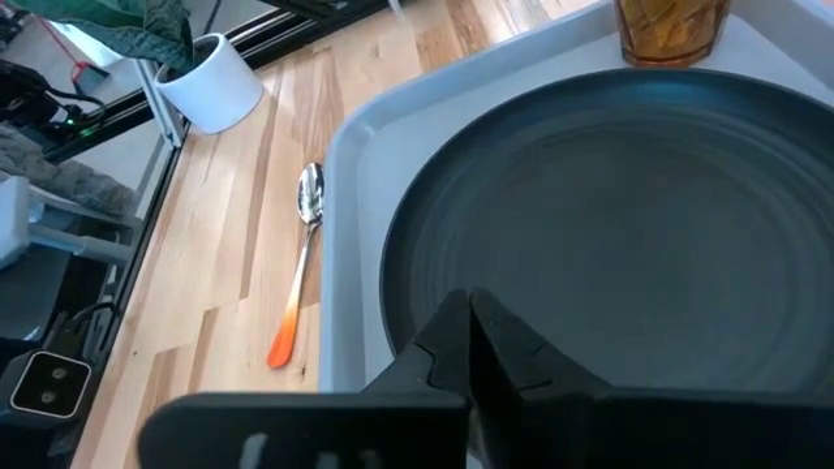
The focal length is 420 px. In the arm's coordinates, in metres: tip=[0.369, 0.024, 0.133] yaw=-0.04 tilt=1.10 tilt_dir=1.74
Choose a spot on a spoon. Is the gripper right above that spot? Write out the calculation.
Spoon: pixel (310, 183)
Where the gripper would land: (546, 437)
Offset right in the image: about -0.159 m
Offset up in the image: about 0.217 m
Image right, in the arm's axes = (cos(yaw), sin(yaw)) = (cos(-0.04), sin(-0.04)) = (0.999, -0.040)
Image up, in the arm's axes = (-sin(yaw), cos(yaw)) = (0.040, 0.999)
Move = offset right * image right + offset up * image up = -0.159 * (0.999, -0.040) + 0.217 * (0.040, 0.999) = (-0.150, 0.223) m
Target = tip + move = (0.369, 0.024) + (-0.150, 0.223) = (0.219, 0.247) m
Distance to move = sqrt((-0.150)^2 + 0.223^2) = 0.269 m
Lined up (within 0.02 m)? 0.269 >= 0.02, so no
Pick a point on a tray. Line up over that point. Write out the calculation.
Tray: pixel (777, 30)
Where the gripper would land: (546, 437)
Offset right in the image: about 0.203 m
Offset up in the image: about 0.235 m
Image right, in the arm's axes = (cos(yaw), sin(yaw)) = (cos(-0.04), sin(-0.04)) = (0.999, -0.040)
Image up, in the arm's axes = (-sin(yaw), cos(yaw)) = (0.040, 0.999)
Move = offset right * image right + offset up * image up = 0.203 * (0.999, -0.040) + 0.235 * (0.040, 0.999) = (0.212, 0.227) m
Target = tip + move = (0.369, 0.024) + (0.212, 0.227) = (0.581, 0.251) m
Distance to move = sqrt(0.212^2 + 0.227^2) = 0.311 m
Lined up to begin with (within 0.02 m)? 0.311 >= 0.02, so no
